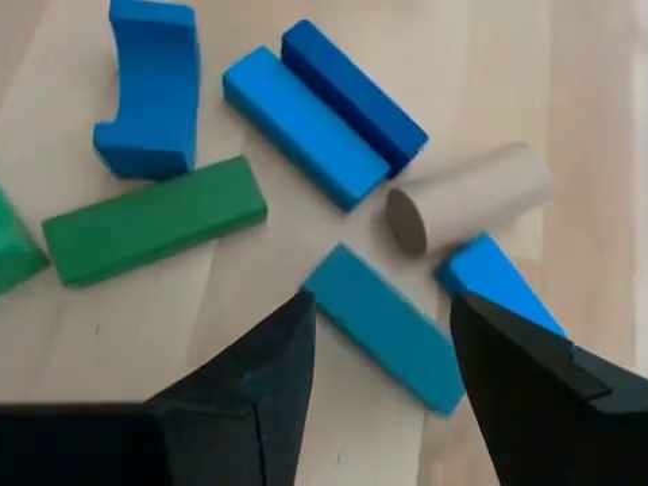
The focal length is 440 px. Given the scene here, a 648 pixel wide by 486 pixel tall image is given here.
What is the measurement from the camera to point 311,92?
0.181 meters

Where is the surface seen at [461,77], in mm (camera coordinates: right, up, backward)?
(68, 82, -214)

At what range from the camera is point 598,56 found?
0.761ft

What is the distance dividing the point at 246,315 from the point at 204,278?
2.1 cm

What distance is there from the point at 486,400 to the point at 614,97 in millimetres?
216

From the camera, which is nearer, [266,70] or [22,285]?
[22,285]

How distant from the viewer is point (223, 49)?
19.7 centimetres

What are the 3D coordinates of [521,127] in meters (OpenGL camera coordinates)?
(0.097, 0.057, -0.212)

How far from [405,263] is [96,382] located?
0.410ft

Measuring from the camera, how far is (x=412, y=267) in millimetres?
184

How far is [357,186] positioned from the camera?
0.175 m

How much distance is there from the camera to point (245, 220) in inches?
6.63

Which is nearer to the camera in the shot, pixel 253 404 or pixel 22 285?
pixel 253 404

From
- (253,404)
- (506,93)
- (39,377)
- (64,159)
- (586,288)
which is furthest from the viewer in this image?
(506,93)

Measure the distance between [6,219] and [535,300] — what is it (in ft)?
0.650

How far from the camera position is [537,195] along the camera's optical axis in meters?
0.178

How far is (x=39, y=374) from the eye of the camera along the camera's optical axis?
0.153 m

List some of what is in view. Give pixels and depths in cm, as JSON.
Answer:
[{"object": "plain wooden cylinder", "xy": [466, 199], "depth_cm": 16.7}, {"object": "light-blue bar", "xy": [381, 326], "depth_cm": 16.4}]
